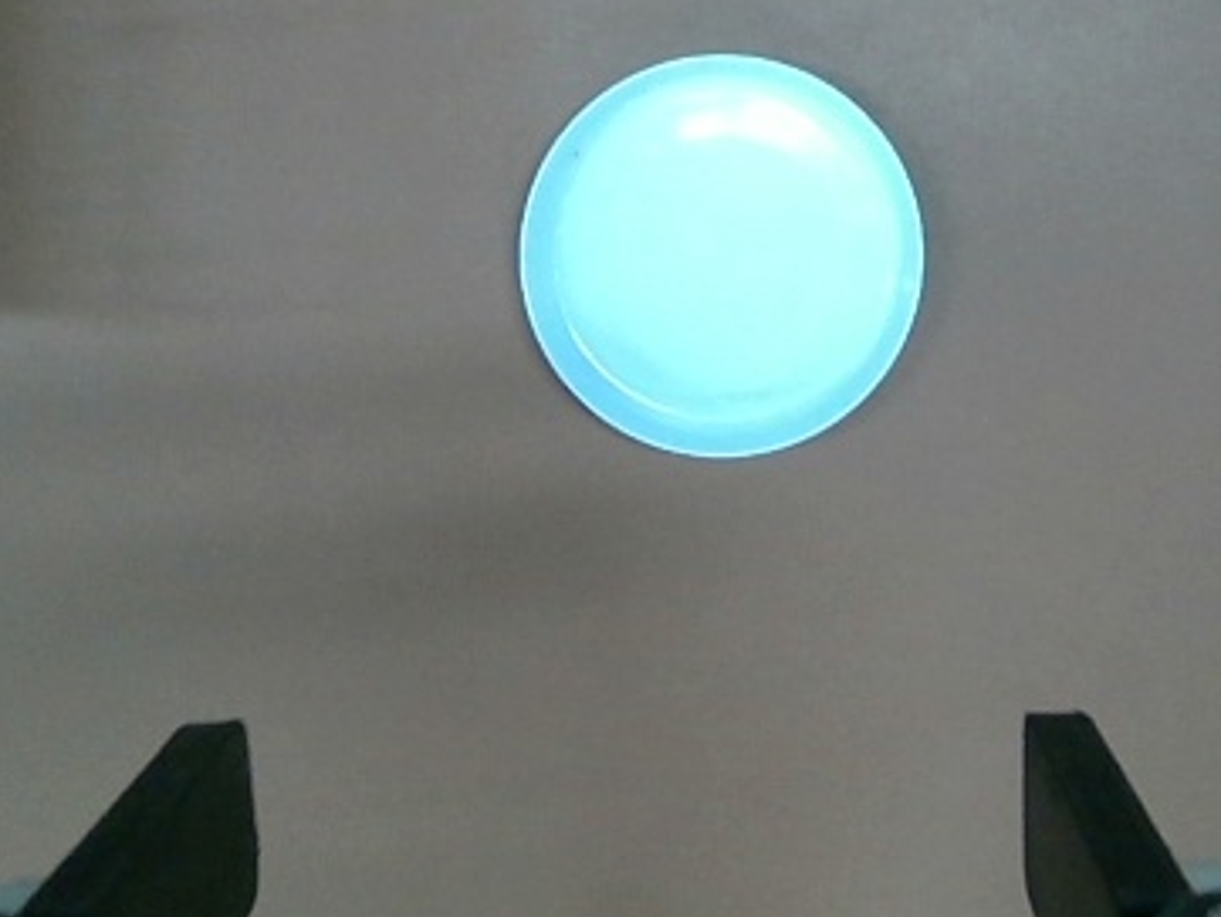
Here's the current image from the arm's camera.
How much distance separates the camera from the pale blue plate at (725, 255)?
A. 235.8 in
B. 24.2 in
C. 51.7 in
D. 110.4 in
B
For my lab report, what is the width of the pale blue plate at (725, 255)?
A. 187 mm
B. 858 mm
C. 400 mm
A
